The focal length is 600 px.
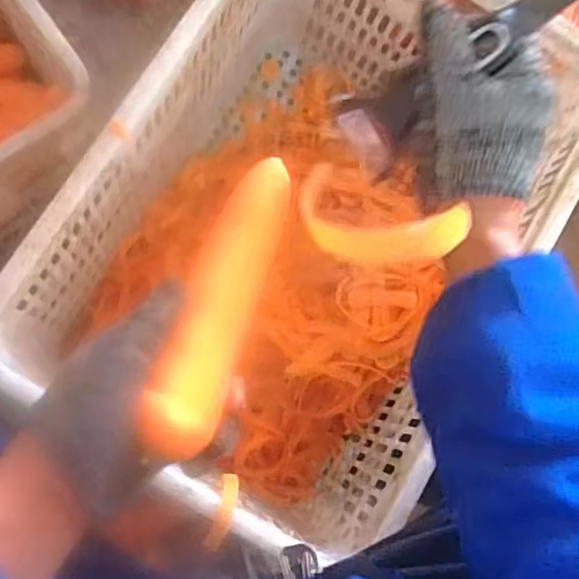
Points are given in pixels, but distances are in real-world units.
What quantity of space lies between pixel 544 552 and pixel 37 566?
256 millimetres

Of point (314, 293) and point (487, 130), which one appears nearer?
point (487, 130)

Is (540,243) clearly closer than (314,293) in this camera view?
Yes

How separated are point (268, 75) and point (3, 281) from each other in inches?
22.14

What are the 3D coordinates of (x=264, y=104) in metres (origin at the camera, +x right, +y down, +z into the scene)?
(-0.040, -0.275, 0.917)

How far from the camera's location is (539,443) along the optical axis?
31.1cm

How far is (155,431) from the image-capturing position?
311mm

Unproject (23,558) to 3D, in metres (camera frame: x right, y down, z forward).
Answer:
(-0.135, 0.137, 0.296)

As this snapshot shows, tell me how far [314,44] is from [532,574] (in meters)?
0.76

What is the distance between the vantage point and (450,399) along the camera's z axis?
35.8 cm

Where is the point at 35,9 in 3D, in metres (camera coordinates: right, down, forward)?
(-0.254, -0.278, 0.604)

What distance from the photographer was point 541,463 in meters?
0.31

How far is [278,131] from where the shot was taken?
0.91 metres

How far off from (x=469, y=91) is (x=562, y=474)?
21.2cm

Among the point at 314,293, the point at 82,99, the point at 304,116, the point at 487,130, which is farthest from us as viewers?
the point at 304,116

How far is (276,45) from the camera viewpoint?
3.042 ft

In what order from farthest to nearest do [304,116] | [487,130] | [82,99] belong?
1. [304,116]
2. [82,99]
3. [487,130]

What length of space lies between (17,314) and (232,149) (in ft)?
1.44

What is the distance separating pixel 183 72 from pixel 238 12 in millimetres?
121

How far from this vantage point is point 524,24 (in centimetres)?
36.4

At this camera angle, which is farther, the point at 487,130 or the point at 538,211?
the point at 538,211

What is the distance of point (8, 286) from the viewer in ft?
1.68

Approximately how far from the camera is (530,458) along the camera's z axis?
0.31 metres
